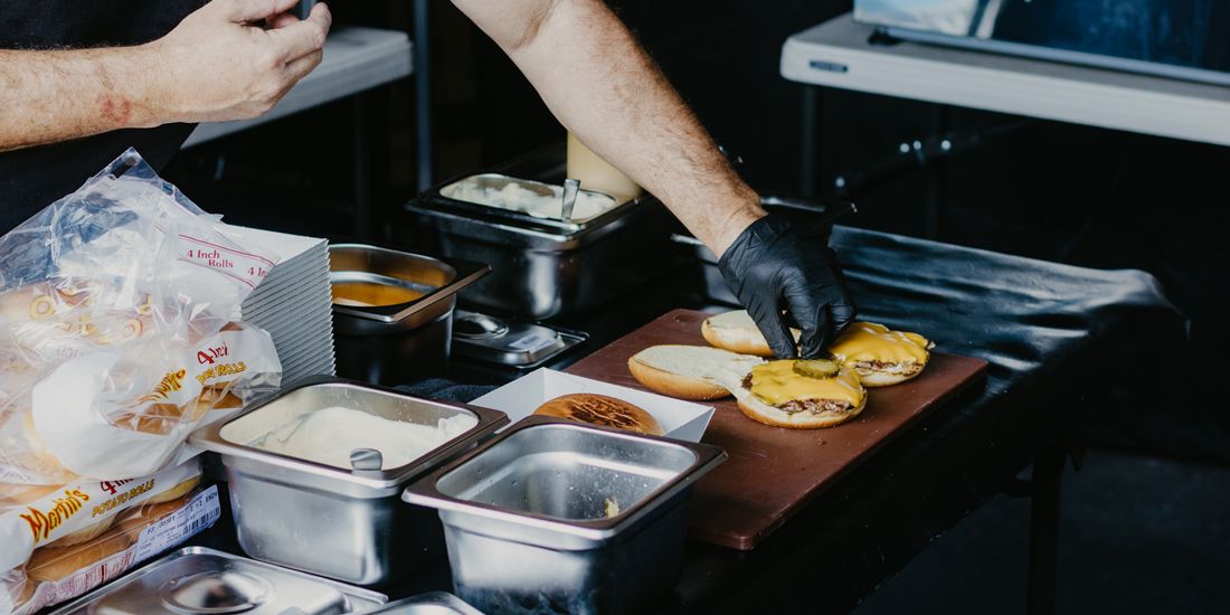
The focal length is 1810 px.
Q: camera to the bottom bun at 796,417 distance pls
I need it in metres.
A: about 1.420 m
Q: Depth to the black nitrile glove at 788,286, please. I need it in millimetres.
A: about 1498 mm
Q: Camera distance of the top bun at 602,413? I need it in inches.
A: about 53.3 in
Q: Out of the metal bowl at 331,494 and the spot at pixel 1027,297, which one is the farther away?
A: the spot at pixel 1027,297
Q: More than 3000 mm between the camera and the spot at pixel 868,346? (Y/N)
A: N
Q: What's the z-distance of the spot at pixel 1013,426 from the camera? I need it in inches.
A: about 59.6 in
